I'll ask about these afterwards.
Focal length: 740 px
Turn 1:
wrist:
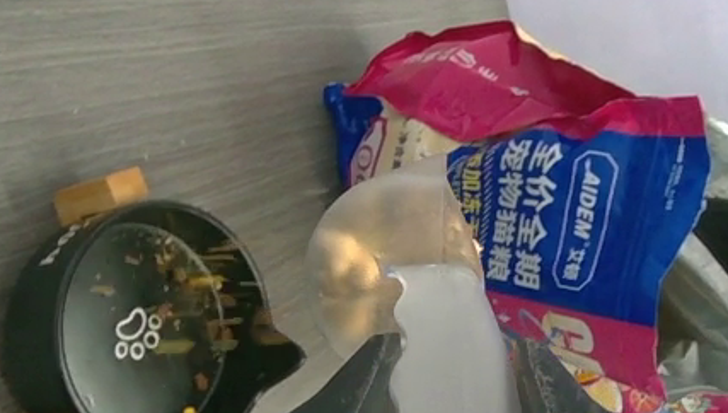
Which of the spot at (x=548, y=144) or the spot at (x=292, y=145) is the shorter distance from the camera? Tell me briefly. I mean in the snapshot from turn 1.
The spot at (x=548, y=144).
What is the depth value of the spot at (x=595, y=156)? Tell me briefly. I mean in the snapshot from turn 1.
Around 38.3cm.
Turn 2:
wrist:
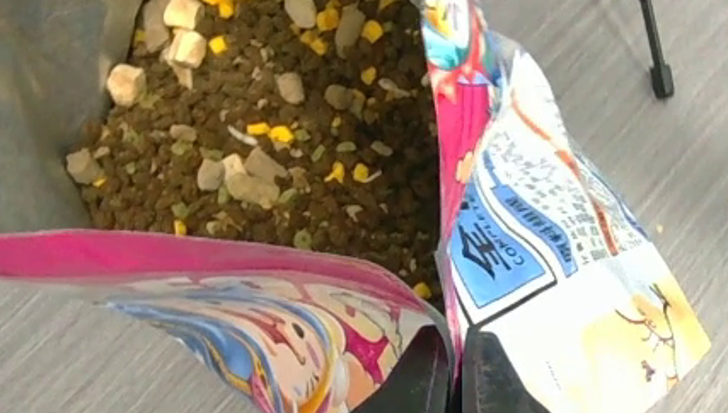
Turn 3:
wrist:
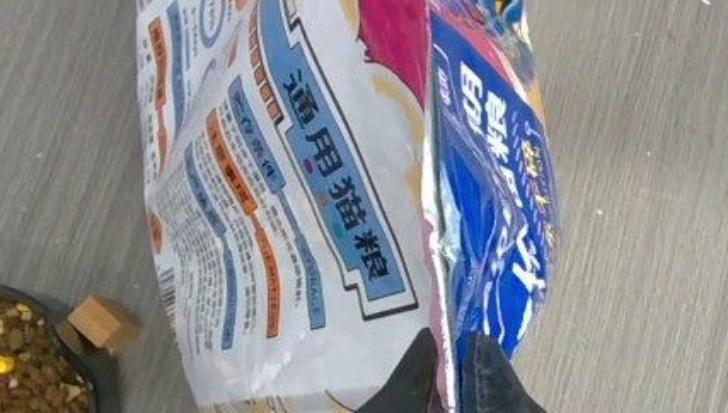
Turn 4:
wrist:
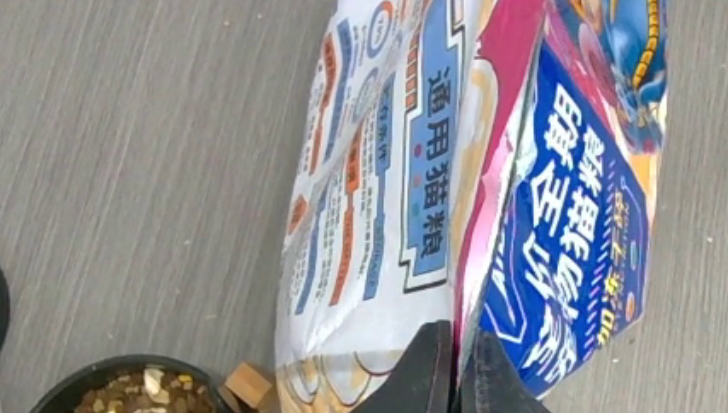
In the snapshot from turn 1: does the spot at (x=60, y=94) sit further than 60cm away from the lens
Nope.
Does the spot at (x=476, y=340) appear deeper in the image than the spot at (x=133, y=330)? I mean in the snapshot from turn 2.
Nope.
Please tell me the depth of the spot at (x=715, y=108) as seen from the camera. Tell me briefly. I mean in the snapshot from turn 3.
That's 44.5cm.
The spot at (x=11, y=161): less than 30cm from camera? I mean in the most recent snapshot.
Nope.
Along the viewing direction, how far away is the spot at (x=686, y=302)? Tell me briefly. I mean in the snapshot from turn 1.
Close to 48.6cm.
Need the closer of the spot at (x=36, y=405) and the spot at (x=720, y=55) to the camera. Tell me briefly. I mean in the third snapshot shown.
The closer one is the spot at (x=36, y=405).
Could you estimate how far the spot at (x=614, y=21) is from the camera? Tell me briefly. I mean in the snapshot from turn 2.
About 47.6cm from the camera.
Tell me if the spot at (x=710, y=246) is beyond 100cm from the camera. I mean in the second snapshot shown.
Nope.
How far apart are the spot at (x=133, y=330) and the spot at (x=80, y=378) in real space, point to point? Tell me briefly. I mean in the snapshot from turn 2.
It's about 3.6cm.
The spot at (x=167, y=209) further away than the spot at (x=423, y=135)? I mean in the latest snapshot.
Yep.
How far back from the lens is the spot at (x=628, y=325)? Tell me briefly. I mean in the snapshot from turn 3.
Around 41.9cm.
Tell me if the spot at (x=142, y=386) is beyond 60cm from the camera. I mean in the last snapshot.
Nope.
